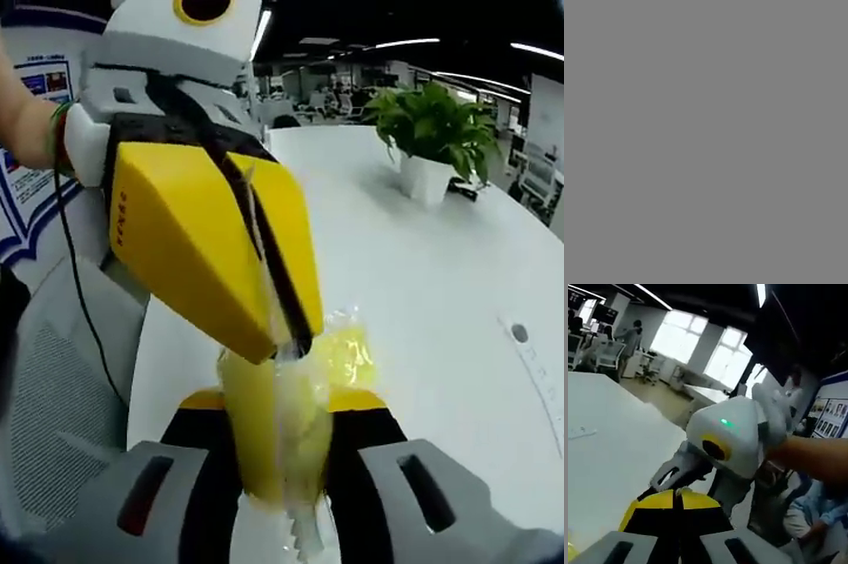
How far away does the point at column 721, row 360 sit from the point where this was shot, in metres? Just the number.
4.72
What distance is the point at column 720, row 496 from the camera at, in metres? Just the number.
0.15
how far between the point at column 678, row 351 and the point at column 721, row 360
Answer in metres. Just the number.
1.45
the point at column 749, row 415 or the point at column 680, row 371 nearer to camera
point at column 749, row 415
